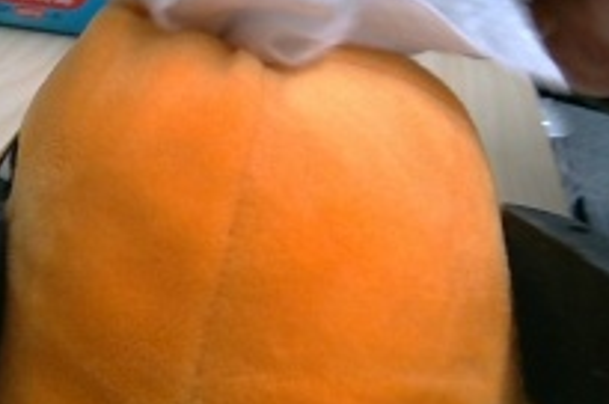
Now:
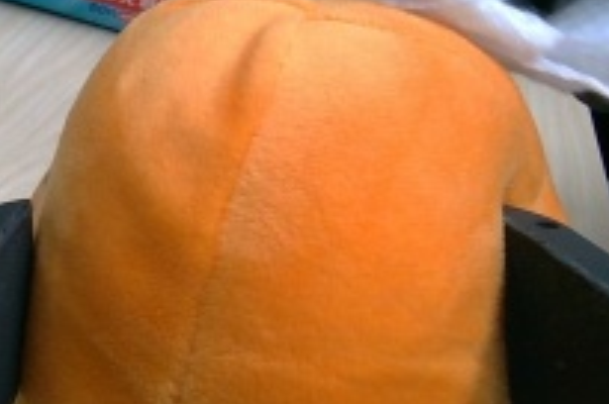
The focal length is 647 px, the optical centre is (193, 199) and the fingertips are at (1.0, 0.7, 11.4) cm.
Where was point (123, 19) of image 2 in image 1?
[22, 15]
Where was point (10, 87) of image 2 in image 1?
out of view
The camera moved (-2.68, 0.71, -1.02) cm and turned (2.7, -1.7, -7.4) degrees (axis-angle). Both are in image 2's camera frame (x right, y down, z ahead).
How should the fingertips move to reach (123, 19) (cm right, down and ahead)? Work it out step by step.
In image 1: (22, 15)
Lens distortion: small
Without the rotation = (22, 15) rotated by (-2.7, 1.7, 7.4) degrees = (67, 30)
Parallax in x = 67 − 123 = -56 px
Pixels from centre = 67 − 193 = -126 px
Depth = (focal length × move right − pixels from centre × move ahead) ÷ parallax = (647 × (-2.68) − (-126) × (-1.02)) ÷ (-56) = (-1733.96 − 128.52) ÷ (-56) = -1862.48 ÷ (-56) = 33.3 cm
Right of the camera = (x − centre x) × depth ÷ focal length = (123 − 193) × 33.3 ÷ 647 = -3.6 cm
Down from the camera = (y − centre y) × depth ÷ focal length = (19 − 199) × 33.3 ÷ 647 = -9.3 cm
Offset = (right, down, depth) − fingertips = (-3.6, -9.3, 33.3) − (1.0, 0.7, 11.4) = (-4.6, -10.0, 21.9) cm
Between the fingers? no
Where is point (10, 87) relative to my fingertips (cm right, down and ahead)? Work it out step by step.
In image 1: out of view, so can't triangulate
Depth by eye ≈ 28.2 cm
Right of the camera = (x − centre x) × depth ÷ focal length = (10 − 193) × 28.2 ÷ 647 = -8.0 cm
Down from the camera = (y − centre y) × depth ÷ focal length = (87 − 199) × 28.2 ÷ 647 = -4.9 cm
Offset = (right, down, depth) − fingertips = (-8.0, -4.9, 28.2) − (1.0, 0.7, 11.4) = (-9.0, -5.6, 16.8) cm
Between the fingers? no
